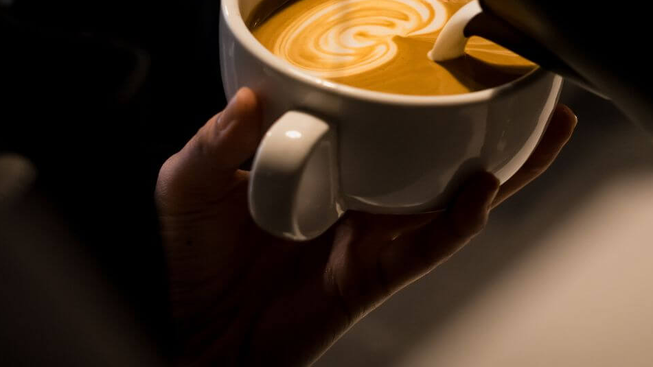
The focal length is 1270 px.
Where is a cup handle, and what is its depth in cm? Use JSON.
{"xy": [295, 178], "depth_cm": 35.7}
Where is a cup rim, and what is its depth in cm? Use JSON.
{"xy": [332, 85], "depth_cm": 36.3}
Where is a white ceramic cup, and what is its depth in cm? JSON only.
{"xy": [354, 121], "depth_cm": 36.5}
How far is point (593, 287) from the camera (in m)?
0.52
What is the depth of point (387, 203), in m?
0.39
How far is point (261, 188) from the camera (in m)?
0.36
